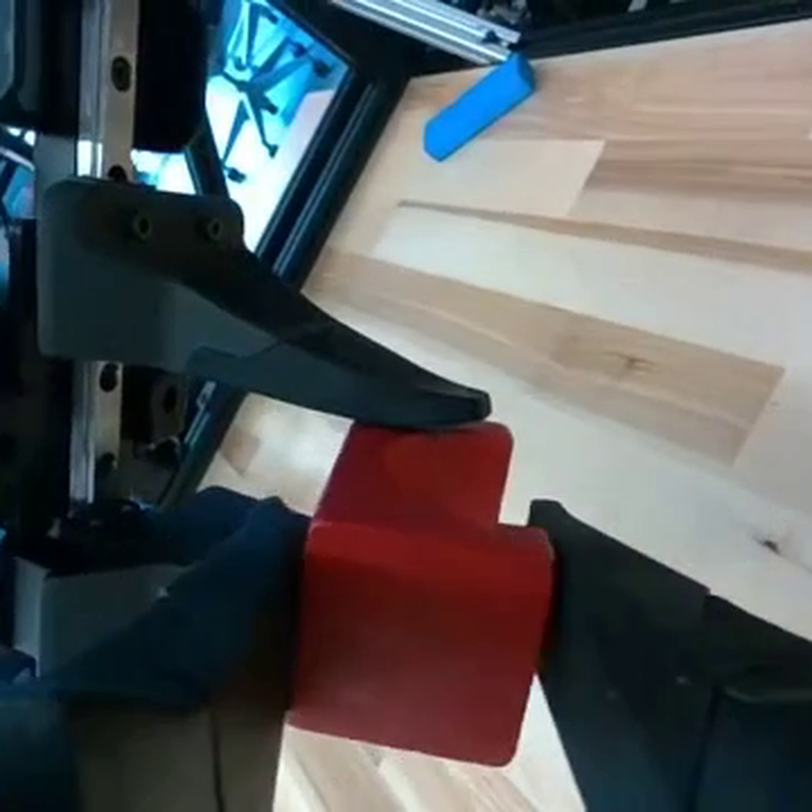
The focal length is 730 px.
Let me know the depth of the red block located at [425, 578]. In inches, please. The camera is 3.4 in from the red block located at [425, 578].
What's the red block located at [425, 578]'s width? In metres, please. I'd say 0.029 m.
